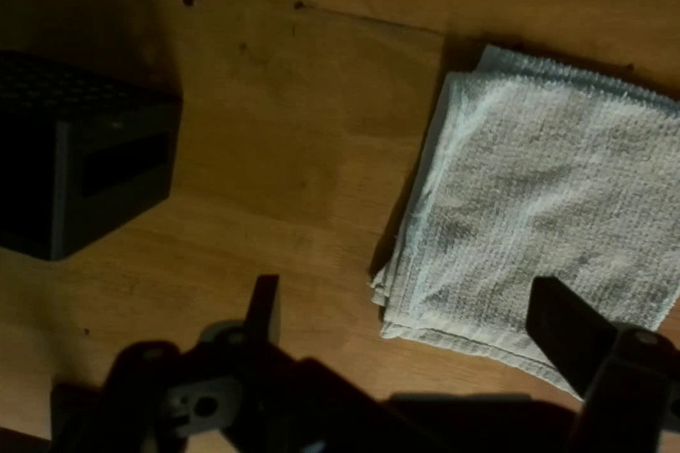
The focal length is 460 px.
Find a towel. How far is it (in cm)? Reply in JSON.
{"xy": [568, 185], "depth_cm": 30.9}
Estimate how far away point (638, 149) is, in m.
0.298
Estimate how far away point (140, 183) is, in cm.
31.0
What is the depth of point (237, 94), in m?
0.335
